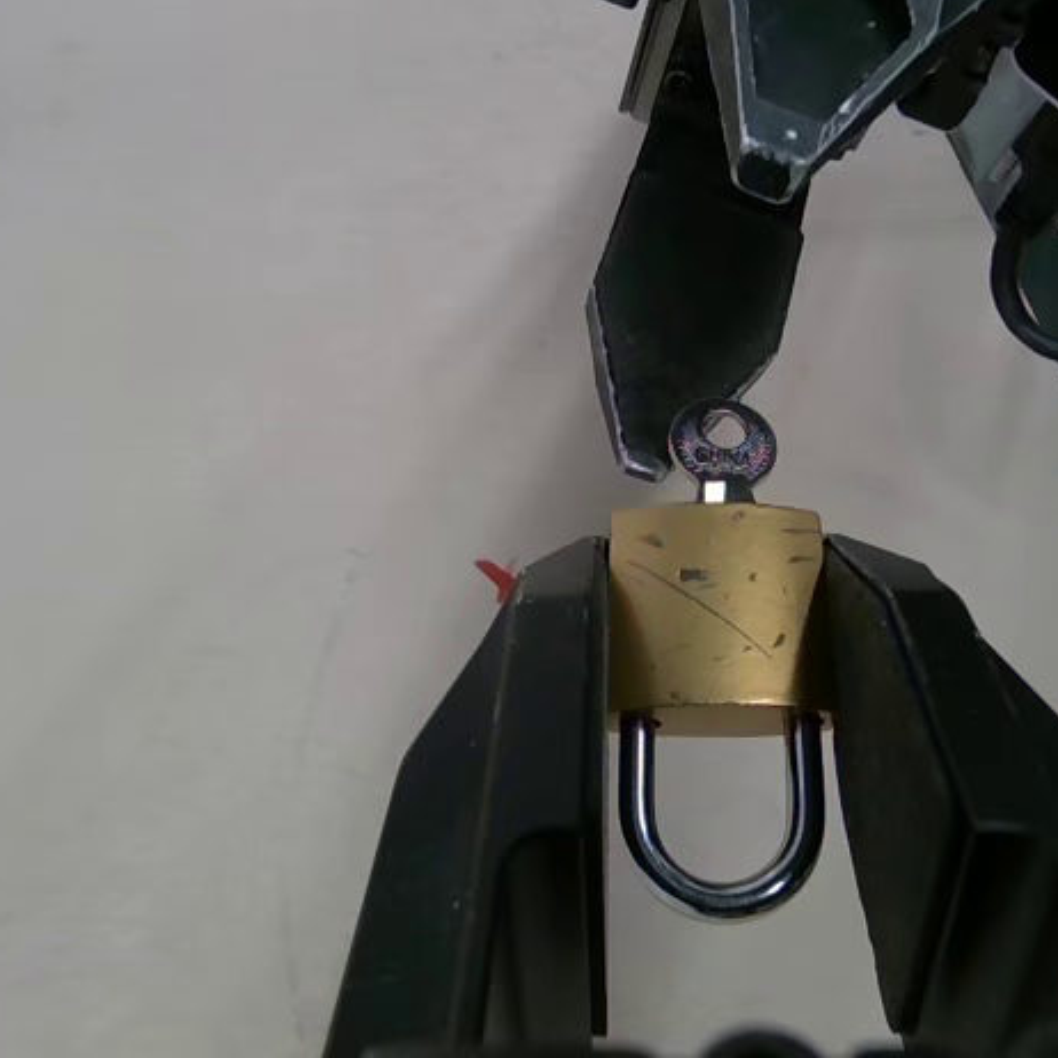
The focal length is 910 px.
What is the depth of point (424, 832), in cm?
6.4
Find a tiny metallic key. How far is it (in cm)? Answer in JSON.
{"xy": [713, 578], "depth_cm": 9.5}
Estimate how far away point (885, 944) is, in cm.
7.6
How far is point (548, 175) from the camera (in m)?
0.293
